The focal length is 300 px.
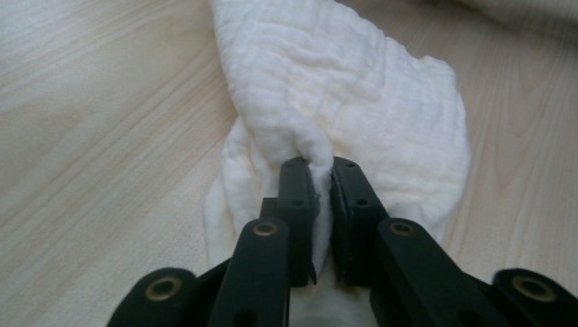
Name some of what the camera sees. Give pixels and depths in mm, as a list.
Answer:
- cloth (355, 94): 109 mm

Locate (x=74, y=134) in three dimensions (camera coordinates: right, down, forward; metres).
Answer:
(-0.084, -0.011, 0.115)

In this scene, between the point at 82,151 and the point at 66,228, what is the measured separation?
3.0cm

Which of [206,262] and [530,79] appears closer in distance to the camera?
[206,262]

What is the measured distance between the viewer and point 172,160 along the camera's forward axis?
0.385 feet

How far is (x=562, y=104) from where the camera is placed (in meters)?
0.183

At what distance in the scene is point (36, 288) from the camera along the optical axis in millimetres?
89

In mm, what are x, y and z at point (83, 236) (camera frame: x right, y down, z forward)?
(-69, 25, 99)

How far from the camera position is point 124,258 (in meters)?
0.098

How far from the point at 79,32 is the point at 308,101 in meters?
0.120

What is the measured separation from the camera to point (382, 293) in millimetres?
68

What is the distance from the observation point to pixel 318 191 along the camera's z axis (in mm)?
90

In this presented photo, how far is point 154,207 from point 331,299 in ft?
0.227

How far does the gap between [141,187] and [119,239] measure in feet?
0.065

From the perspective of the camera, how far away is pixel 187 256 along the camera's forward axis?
101mm

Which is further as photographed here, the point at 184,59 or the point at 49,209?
the point at 184,59

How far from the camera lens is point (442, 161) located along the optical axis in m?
0.106

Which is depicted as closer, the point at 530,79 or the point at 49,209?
the point at 49,209
